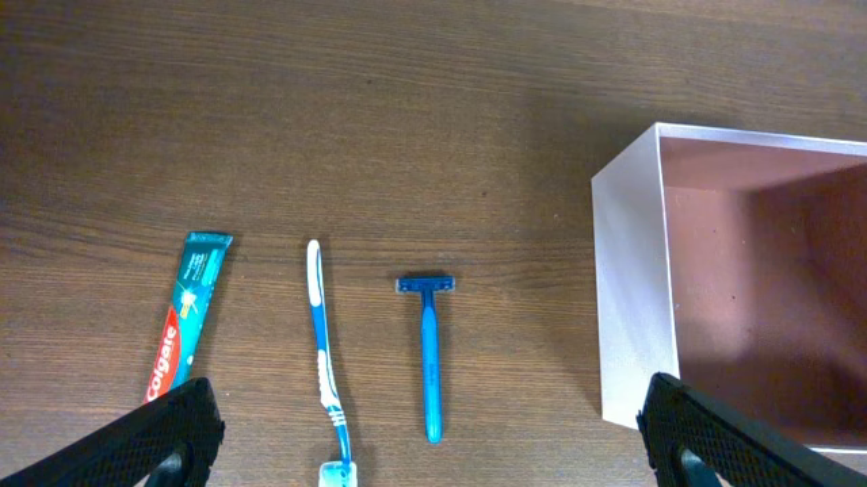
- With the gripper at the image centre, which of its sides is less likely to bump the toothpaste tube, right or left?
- Right.
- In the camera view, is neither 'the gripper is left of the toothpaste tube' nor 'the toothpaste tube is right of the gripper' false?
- No.
